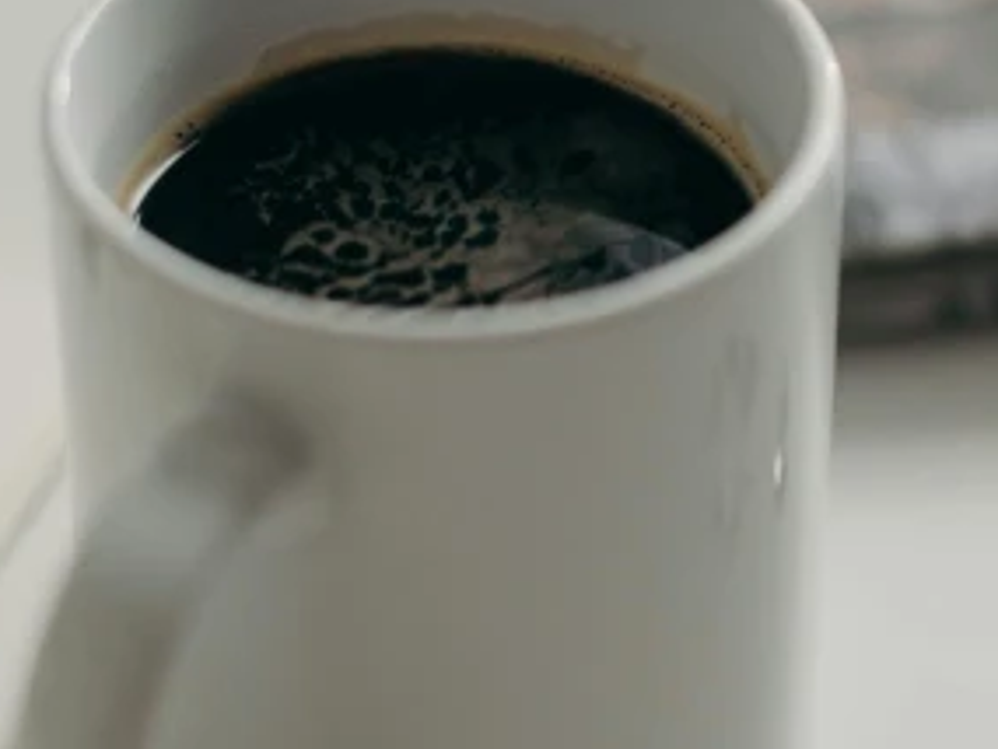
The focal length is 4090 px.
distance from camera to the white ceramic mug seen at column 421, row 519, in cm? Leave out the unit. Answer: 40.8
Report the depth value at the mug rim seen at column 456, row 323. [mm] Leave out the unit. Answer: 397
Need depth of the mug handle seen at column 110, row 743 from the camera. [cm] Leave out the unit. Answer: 39.2
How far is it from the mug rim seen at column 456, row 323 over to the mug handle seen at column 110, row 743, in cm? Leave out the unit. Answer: 5.2
